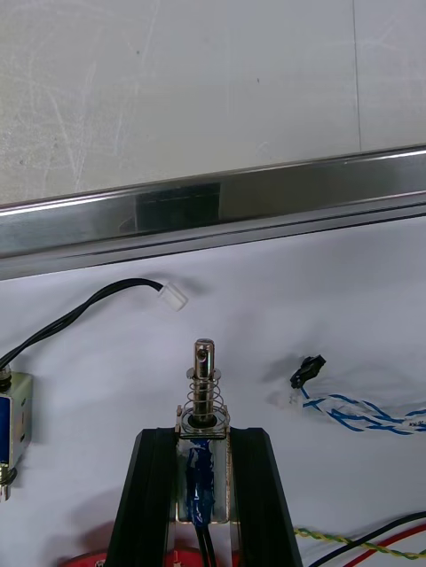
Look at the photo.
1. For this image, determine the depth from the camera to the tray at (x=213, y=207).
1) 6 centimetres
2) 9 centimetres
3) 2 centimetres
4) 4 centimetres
2)
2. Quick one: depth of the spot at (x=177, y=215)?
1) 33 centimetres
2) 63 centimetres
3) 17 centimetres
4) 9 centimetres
4)
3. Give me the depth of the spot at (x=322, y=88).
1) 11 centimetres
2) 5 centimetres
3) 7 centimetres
1)
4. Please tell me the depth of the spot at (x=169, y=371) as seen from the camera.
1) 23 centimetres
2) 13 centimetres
2)
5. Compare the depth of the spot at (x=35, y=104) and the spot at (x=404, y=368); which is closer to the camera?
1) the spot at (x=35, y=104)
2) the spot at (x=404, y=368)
1)
